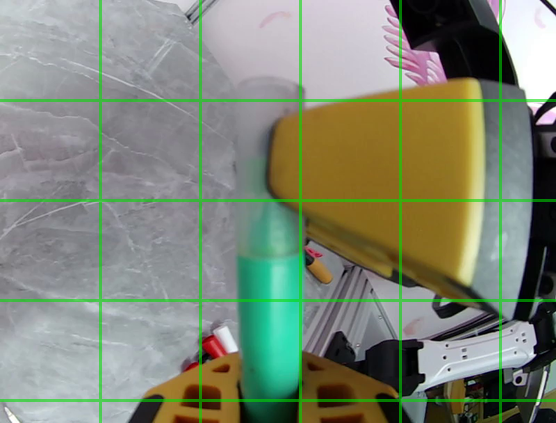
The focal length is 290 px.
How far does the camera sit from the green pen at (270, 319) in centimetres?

5.6 centimetres

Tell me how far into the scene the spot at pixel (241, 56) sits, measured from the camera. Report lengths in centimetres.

56.6 centimetres

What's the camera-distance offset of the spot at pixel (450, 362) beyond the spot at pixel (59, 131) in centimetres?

4.2 centimetres

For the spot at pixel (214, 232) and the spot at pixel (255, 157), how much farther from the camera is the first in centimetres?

30.3 centimetres

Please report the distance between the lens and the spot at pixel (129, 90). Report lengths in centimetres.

32.7 centimetres

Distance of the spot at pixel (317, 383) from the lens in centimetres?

6.8 centimetres

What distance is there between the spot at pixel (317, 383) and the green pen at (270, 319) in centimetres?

2.9 centimetres

